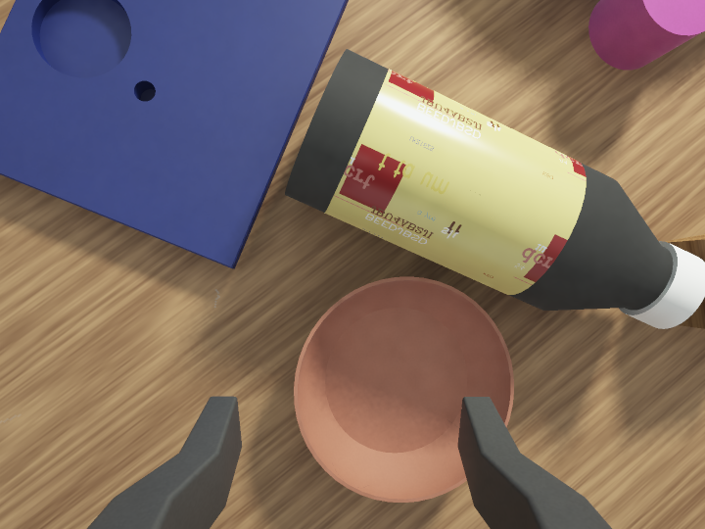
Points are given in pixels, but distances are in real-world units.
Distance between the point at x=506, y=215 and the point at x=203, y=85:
4.6 inches
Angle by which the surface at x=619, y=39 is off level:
90°
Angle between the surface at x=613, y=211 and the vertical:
72°
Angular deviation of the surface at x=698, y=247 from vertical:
0°
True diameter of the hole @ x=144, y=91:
0.3 inches
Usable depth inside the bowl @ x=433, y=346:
0.6 inches
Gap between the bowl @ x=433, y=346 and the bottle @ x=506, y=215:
0.2 inches
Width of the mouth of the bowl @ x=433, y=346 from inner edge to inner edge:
3.1 inches
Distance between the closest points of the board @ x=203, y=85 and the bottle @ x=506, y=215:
0.3 inches
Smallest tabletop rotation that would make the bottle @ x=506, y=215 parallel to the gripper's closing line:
23°
